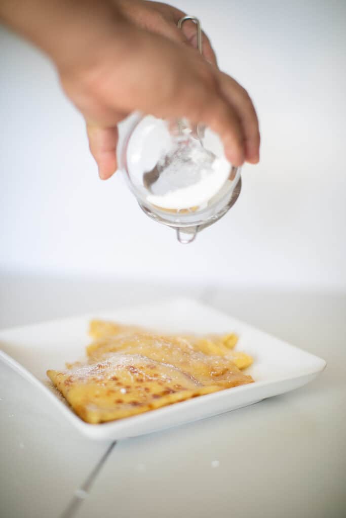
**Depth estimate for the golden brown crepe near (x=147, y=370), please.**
That's 595 mm.

